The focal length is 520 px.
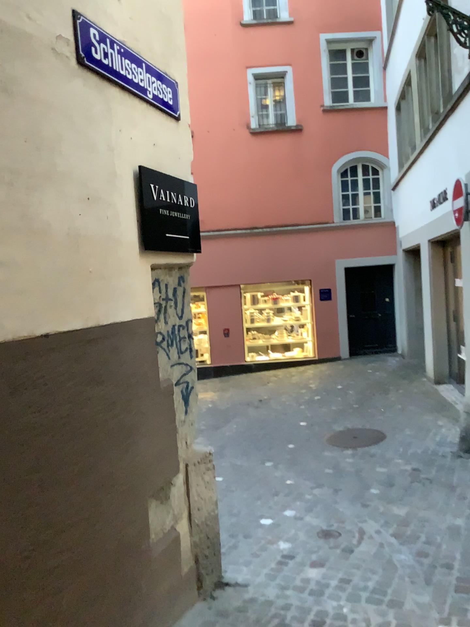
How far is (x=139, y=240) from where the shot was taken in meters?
2.49

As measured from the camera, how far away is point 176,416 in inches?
107

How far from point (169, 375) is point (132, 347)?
39 cm

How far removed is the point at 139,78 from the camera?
2523 mm

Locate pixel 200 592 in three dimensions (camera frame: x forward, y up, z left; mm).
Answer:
(2969, -1628, 189)

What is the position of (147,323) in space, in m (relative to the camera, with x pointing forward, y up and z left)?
(2.53, -0.08, 0.42)

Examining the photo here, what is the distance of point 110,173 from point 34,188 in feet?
1.71

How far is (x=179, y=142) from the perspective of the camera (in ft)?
9.52

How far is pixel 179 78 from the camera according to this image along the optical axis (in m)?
2.96

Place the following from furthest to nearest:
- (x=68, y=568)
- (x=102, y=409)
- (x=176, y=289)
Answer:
(x=176, y=289) > (x=102, y=409) > (x=68, y=568)

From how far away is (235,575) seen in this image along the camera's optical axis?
3213mm

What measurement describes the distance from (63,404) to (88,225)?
0.72m

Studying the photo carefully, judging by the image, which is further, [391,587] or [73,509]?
[391,587]

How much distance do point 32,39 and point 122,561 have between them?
6.84ft

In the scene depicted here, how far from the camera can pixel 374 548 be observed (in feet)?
11.5

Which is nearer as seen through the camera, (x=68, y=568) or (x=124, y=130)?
(x=68, y=568)

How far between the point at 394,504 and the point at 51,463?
324 cm

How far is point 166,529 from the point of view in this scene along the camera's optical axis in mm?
2635

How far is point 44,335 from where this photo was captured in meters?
1.85

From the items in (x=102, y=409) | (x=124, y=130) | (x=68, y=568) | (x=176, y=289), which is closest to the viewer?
(x=68, y=568)

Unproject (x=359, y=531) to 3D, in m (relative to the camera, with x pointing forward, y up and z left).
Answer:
(3.78, -1.63, -0.91)

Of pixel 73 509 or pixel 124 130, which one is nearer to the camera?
pixel 73 509

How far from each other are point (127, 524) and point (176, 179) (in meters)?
1.73
